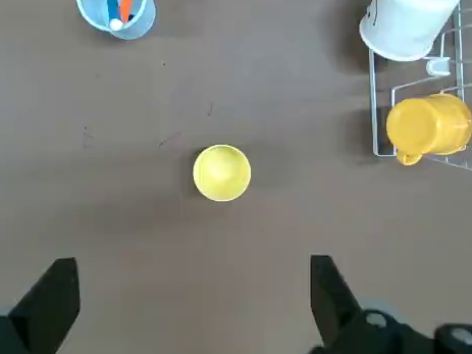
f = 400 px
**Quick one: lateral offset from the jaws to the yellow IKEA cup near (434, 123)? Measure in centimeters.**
24.6 cm to the right.

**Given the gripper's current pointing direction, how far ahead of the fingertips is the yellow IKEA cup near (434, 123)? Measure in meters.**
~0.284 m.

